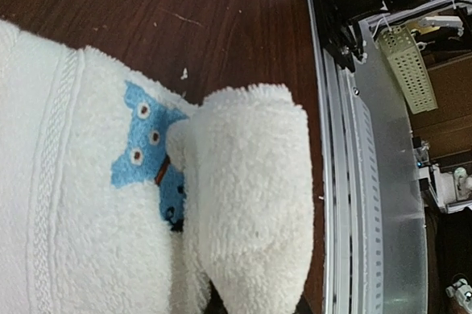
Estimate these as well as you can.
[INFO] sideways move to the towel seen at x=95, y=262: left 4.0 cm
